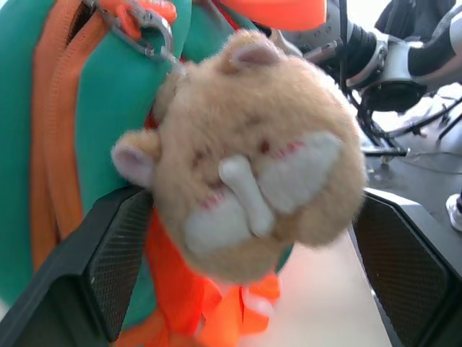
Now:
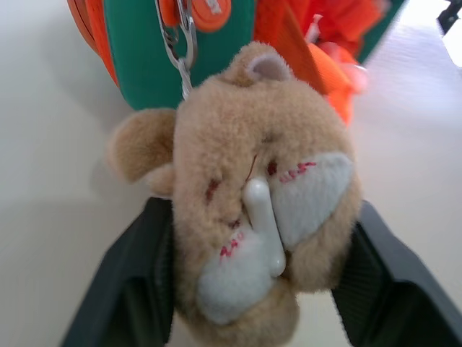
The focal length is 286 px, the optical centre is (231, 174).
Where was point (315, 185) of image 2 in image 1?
moved
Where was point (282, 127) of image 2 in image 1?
moved
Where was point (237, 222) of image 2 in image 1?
moved
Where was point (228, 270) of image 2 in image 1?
moved
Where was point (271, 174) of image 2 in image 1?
moved
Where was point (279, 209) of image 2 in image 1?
moved
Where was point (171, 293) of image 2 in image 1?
on the gripper
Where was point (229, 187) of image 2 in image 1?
moved
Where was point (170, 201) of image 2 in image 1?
on the gripper
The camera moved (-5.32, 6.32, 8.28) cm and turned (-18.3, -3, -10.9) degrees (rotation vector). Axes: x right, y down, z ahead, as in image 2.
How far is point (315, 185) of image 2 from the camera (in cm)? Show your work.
Same point in image 1: it moved, so can't triangulate
Estimated depth ≈ 6.7 cm
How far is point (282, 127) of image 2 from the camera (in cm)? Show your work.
Same point in image 1: it moved, so can't triangulate
Estimated depth ≈ 7.1 cm
